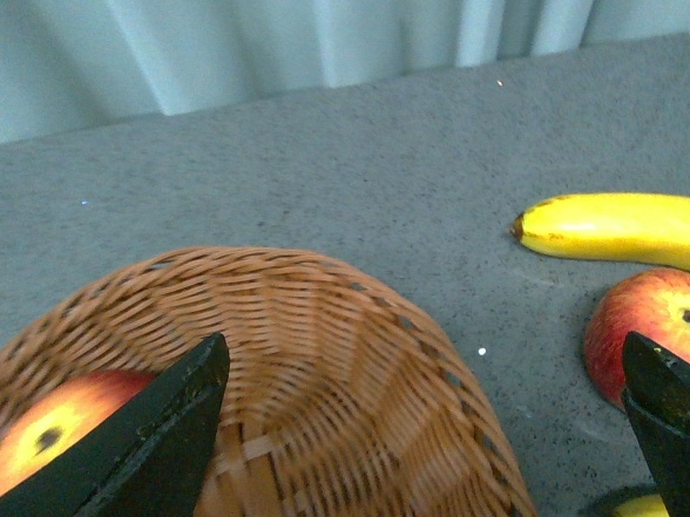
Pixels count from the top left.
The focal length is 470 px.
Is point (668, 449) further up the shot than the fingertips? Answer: no
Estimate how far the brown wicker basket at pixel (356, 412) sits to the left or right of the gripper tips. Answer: left by 18 millimetres
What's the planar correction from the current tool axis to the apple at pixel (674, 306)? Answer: right by 126 millimetres, then down by 61 millimetres
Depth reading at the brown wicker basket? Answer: 234 millimetres
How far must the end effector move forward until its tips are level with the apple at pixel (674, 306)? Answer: 90 millimetres
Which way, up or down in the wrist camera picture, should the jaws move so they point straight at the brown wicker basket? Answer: down
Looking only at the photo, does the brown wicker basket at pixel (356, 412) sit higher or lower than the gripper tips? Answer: lower
